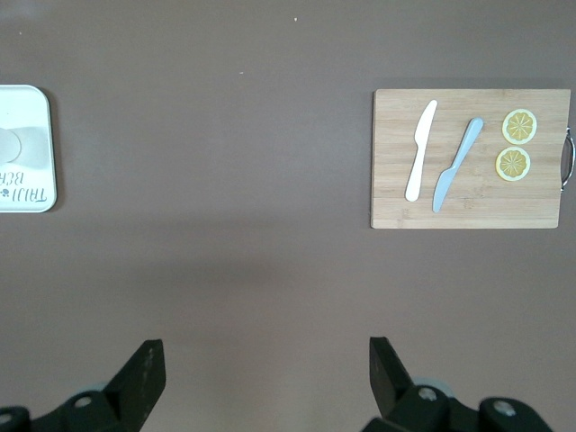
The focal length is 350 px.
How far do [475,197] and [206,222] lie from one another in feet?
1.564

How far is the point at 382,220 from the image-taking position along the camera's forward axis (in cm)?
60.8

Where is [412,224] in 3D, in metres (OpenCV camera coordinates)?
(0.215, 0.012, 0.610)

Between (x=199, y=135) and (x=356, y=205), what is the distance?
0.303m

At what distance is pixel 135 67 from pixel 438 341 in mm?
736

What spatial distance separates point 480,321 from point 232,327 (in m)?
0.461

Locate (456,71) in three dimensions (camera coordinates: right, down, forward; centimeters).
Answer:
(28.5, -25.0, 59.1)

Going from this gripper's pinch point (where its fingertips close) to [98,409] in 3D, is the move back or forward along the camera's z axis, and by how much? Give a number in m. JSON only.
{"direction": "back", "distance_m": 0.064}

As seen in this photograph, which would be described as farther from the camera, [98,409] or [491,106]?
[491,106]

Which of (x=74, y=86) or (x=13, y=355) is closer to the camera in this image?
(x=74, y=86)

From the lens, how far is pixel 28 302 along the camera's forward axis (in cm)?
64.9

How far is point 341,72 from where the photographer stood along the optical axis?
1.946 feet

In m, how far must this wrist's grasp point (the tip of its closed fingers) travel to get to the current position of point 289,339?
0.516

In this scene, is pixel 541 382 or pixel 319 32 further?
pixel 541 382

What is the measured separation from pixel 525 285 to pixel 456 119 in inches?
13.04

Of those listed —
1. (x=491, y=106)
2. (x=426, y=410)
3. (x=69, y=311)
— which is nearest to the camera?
(x=426, y=410)

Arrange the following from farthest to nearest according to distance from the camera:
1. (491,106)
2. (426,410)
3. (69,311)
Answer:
(69,311) > (491,106) > (426,410)

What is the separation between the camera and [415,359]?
0.653 m

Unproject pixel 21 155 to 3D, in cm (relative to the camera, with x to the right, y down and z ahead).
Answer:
(-47.8, -11.1, 61.3)

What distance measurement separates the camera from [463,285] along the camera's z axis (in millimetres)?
635

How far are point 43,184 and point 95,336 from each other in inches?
11.68

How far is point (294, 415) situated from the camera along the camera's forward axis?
2.196 ft

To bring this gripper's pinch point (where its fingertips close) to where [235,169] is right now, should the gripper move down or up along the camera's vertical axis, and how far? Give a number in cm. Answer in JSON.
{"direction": "up", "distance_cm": 14.4}

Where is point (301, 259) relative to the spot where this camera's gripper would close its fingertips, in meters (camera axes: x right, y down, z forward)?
(0.032, 0.017, 0.469)

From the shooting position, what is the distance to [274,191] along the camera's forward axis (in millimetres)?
619

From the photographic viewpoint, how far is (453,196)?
0.604 meters

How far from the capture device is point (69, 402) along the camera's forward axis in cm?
10.1
